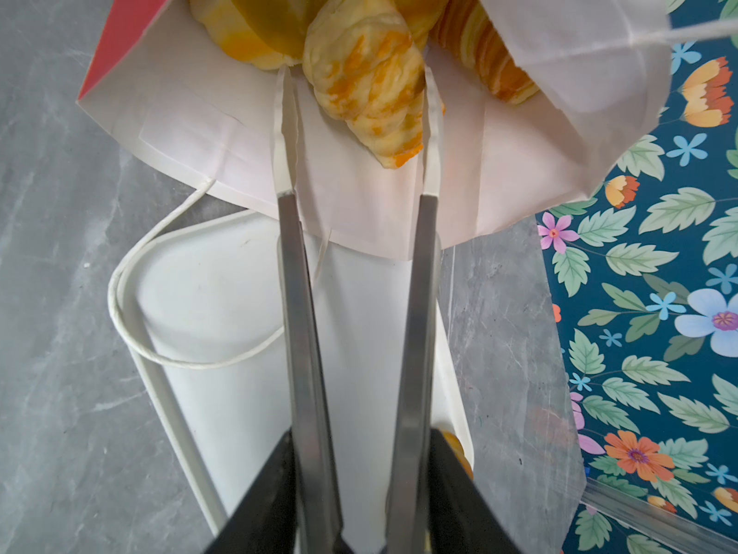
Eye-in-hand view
In this picture, how far from the camera is the surface at (30, 526) (inches)? Digits only. Answer: 5.4
Would you say the surface at (686, 330) sits under 7 inches away from the camera? True or false? Answer: false
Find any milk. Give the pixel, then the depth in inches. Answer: not in this picture
Give me the range from the camera to the fake bread seen at (241, 33). Measure in inches. Digits only. Answer: 5.7
